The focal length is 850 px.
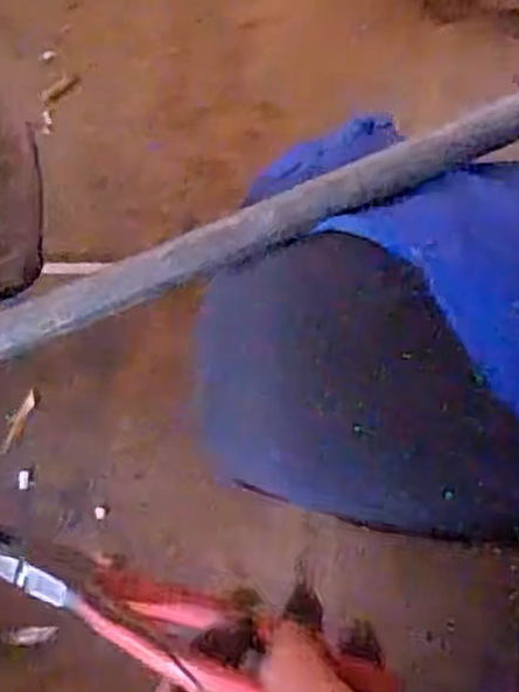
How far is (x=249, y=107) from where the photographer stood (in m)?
0.73

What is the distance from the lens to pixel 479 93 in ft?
2.48

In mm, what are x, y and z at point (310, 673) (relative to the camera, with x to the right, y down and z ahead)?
(16, 114, 308)

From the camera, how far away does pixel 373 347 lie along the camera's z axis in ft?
1.17

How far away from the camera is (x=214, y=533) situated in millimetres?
603

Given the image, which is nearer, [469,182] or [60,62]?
[469,182]

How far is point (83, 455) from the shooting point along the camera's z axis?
0.61 metres

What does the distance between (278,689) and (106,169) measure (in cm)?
48.9

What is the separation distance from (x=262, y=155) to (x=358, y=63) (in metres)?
0.12

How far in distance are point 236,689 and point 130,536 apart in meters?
0.31

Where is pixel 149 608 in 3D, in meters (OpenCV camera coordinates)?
(-0.046, 0.106, 0.346)

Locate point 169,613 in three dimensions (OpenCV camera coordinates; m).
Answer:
(-0.038, 0.107, 0.346)

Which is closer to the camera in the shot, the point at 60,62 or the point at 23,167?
the point at 23,167

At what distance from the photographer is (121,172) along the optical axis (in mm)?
696

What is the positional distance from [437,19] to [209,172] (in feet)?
0.81

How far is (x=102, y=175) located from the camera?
0.69 meters

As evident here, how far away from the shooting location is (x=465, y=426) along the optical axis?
0.34 m

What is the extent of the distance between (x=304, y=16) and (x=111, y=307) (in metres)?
0.50

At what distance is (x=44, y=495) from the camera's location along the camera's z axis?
60.2 cm

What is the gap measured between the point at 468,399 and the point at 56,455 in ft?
1.16
